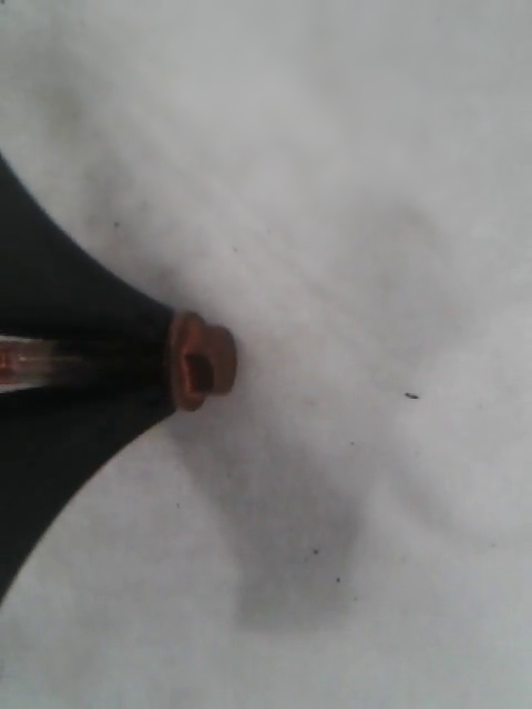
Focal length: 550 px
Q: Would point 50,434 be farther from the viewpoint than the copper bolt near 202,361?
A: No
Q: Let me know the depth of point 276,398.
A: 122 mm
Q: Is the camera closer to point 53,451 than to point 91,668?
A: Yes
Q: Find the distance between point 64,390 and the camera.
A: 102 mm
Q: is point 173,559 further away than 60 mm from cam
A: Yes
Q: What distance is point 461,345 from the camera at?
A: 114 mm
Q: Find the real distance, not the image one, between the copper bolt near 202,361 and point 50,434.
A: 44 mm
